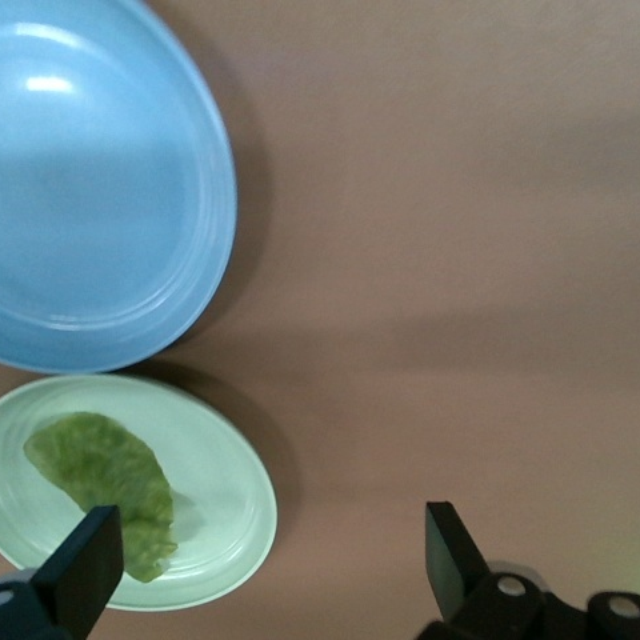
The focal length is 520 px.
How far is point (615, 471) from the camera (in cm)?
32.3
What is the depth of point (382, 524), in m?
0.35
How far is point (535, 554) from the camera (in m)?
0.35
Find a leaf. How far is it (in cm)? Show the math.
Position in the image: (106, 484)
Endpoints: (57, 417), (173, 551)
Size in pixels = √((173 − 57)² + (551 − 417)²) = 177 px
Actual size ≈ 12.0 cm
Depth = focal length × actual size / size in pixels = 520 × 12.0 / 177 = 35.3 cm
